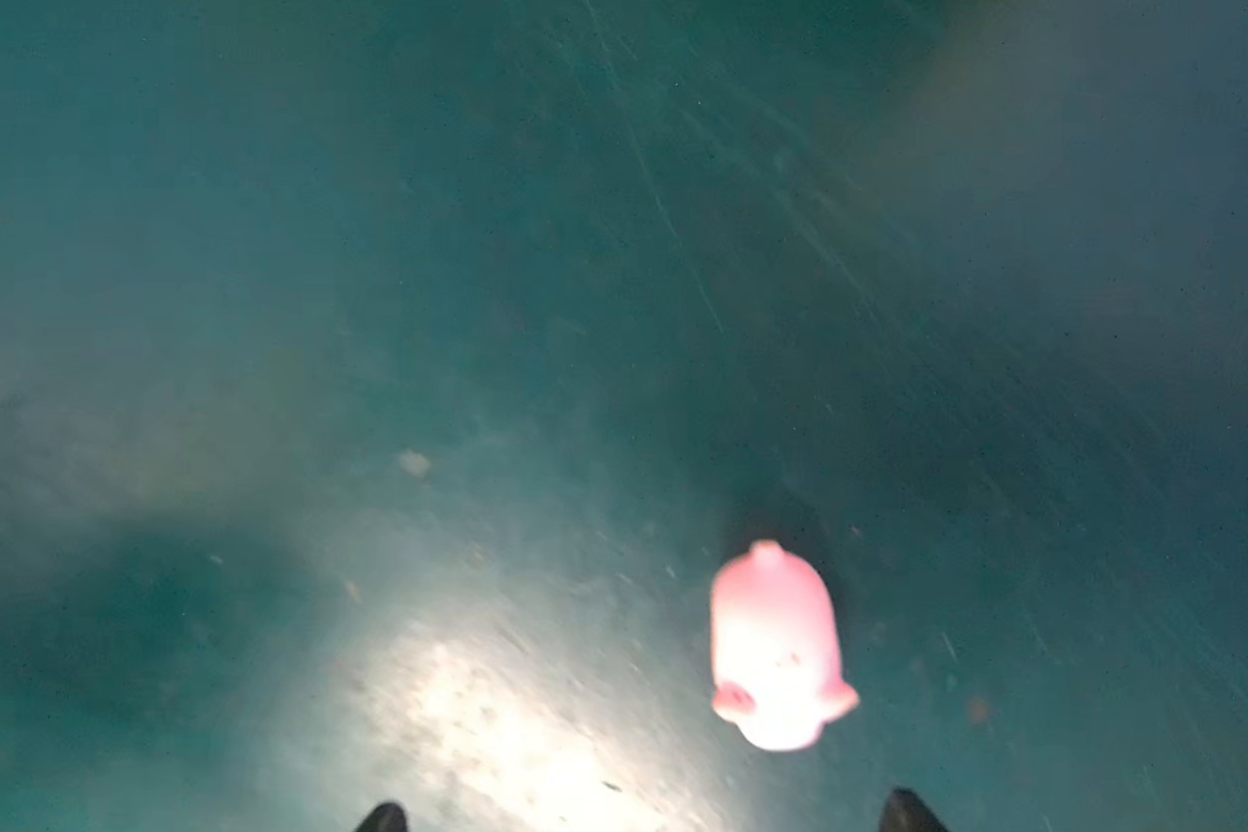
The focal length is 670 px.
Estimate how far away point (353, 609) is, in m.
0.195
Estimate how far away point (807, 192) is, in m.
0.180
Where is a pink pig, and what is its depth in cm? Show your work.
Location: (785, 692)
Opposite edges: (712, 663), (834, 629)
Size in the image = √((834 − 712)² + (663 − 629)²) = 127 px
Actual size ≈ 3.0 cm
Distance = focal length × actual size ÷ size in the image = 670 × 3.0 ÷ 127 = 15.8 cm
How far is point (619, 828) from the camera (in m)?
0.189
